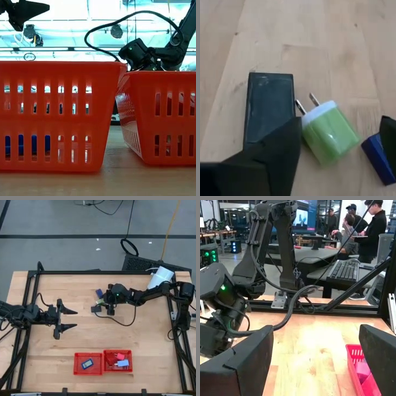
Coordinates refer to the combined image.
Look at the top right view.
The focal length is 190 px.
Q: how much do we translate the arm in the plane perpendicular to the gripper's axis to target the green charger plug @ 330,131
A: left by 5mm, down by 14mm
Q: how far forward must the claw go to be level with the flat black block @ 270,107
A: 25mm
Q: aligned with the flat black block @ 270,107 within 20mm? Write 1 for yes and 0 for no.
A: 0
